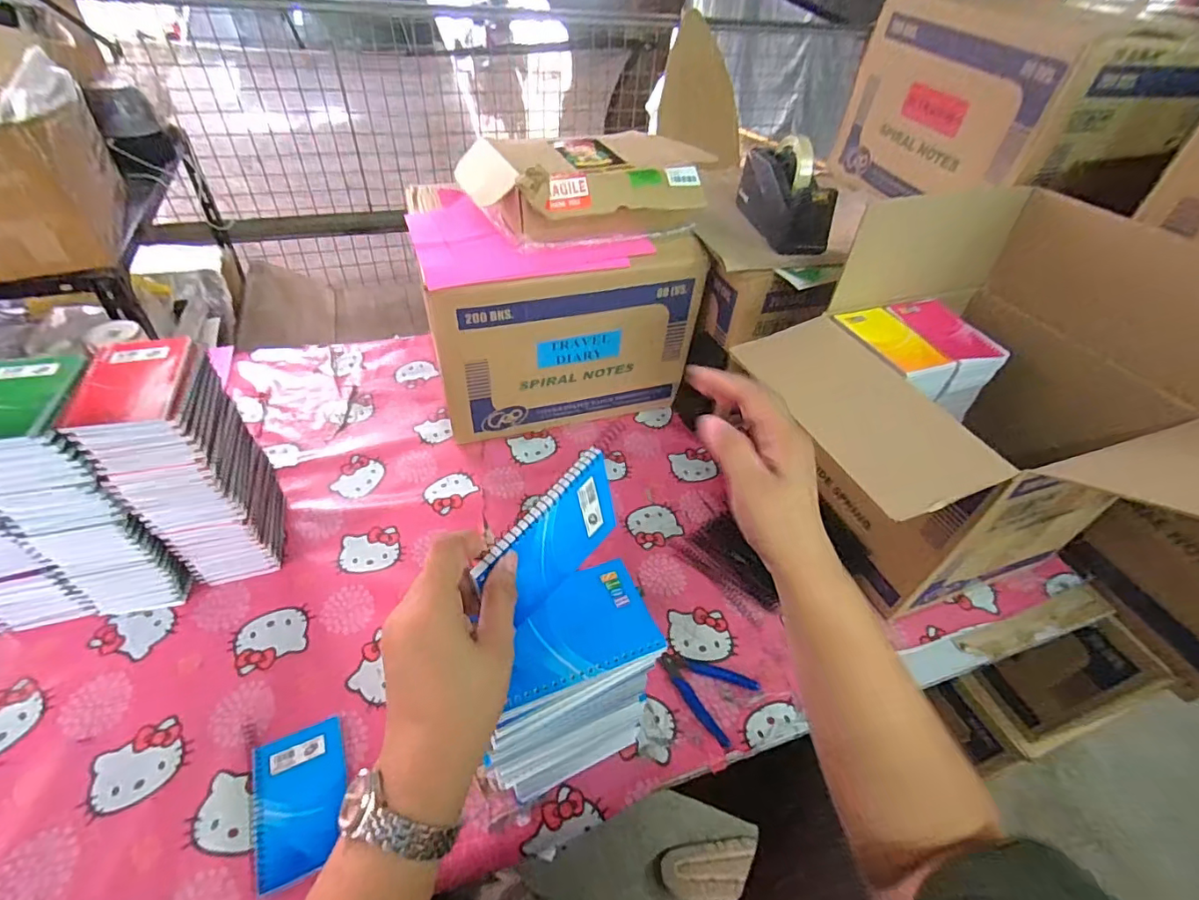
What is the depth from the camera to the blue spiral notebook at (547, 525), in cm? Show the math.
Edge pixels: (604, 455), (476, 587)
Physical size across the view ~ 13.2 cm
Apparent size = sqrt((604 - 476)**2 + (587 - 455)**2) = 184 px
Focal length ~ 530 px
Depth = focal length * physical size / apparent size = 530 * 13.2 / 184 = 38.0 cm
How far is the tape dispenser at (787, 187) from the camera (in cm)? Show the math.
Edge pixels: (792, 135), (792, 255)
Physical size across the view ~ 18.5 cm
Apparent size = 255 - 135 = 120 px
Depth = focal length * physical size / apparent size = 530 * 18.5 / 120 = 81.7 cm
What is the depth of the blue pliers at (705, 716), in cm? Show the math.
Edge pixels: (666, 653), (756, 691)
Physical size across the view ~ 11.6 cm
Apparent size = sqrt((756 - 666)**2 + (691 - 653)**2) = 98 px
Depth = focal length * physical size / apparent size = 530 * 11.6 / 98 = 62.7 cm
